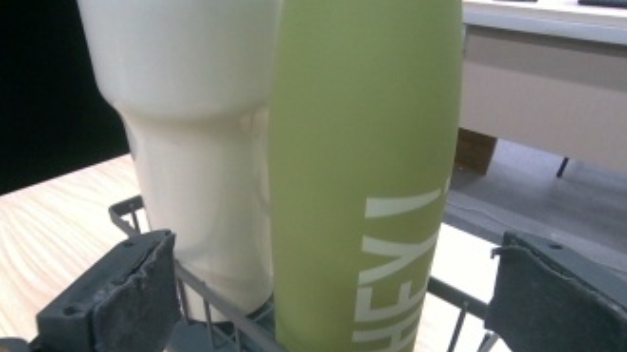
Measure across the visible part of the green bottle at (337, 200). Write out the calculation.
Real size ≈ 6.1 cm
Endpoints: (272, 198), (443, 205)
Size in the image = sqrt((443 - 272)^2 + (205 - 198)^2) = 171 px
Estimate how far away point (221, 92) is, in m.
0.172
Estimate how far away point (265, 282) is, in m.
0.258
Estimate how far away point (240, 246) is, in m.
0.230
